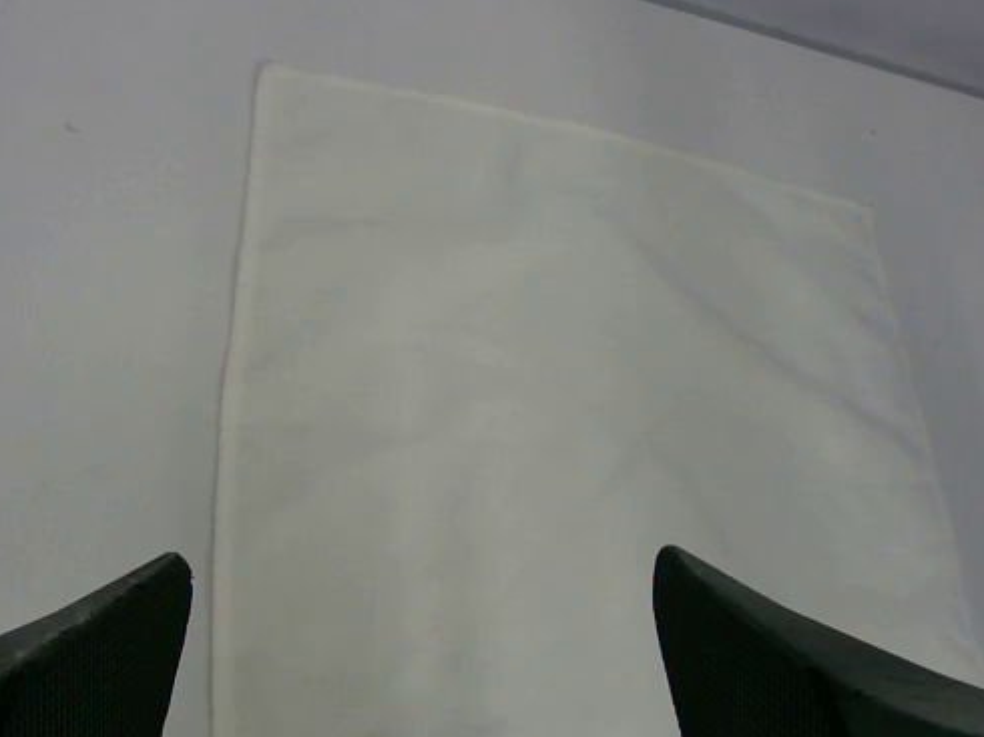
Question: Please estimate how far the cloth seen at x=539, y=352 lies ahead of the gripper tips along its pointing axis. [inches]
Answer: 10.5 in

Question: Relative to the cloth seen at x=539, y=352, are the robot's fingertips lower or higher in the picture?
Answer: lower

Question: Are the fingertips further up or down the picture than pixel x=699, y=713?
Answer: up

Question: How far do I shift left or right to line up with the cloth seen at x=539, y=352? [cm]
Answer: 7.2 cm right

